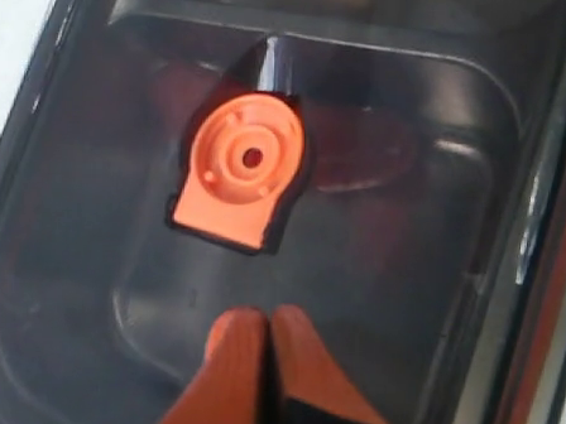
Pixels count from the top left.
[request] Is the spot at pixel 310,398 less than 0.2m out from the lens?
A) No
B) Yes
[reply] B) Yes
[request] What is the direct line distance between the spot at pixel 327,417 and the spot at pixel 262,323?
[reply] 0.030m
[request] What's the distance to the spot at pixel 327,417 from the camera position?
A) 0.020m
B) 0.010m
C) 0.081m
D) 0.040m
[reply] C) 0.081m
